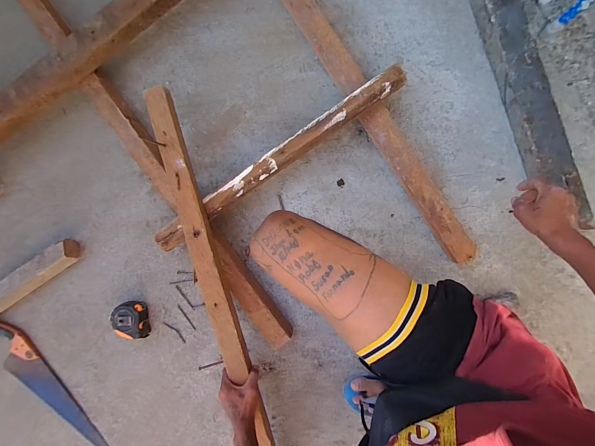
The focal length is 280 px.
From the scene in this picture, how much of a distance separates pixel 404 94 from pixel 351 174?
207 millimetres

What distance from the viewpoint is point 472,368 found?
1.147 feet

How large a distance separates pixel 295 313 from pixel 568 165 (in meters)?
0.64

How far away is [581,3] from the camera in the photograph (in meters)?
0.49

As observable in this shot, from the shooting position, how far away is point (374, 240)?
63.3 centimetres

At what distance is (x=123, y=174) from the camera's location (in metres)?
0.71

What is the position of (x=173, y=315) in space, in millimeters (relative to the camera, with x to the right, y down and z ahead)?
(-318, 237, 710)

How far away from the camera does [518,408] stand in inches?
11.90

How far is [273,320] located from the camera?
63.0 cm

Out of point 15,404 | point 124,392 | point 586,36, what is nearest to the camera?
point 586,36

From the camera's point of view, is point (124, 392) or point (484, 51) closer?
point (484, 51)

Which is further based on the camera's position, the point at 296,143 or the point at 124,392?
the point at 124,392

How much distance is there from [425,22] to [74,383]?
127.4 cm

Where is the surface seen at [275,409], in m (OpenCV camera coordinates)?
(-0.054, 0.465, 0.690)

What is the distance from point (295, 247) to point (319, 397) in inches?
18.62

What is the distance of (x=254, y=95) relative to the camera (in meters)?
0.66

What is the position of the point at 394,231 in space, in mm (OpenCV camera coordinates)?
(219, 20, 628)

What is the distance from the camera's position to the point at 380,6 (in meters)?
0.62

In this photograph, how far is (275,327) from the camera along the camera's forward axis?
62.9cm

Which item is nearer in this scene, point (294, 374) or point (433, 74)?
point (433, 74)

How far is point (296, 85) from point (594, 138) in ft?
2.08

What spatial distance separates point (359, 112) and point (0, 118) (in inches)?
33.88

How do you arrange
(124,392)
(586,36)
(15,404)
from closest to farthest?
(586,36)
(124,392)
(15,404)
